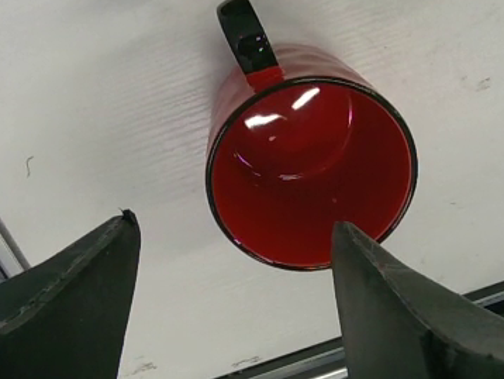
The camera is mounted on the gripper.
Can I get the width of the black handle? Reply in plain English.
Edge to edge, the black handle spans 0.5 in.

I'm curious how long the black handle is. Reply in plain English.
Based on the photo, the length of the black handle is estimated at 1.2 in.

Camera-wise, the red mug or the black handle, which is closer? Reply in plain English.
Out of the red mug and the black handle, closest to the camera is the black handle.

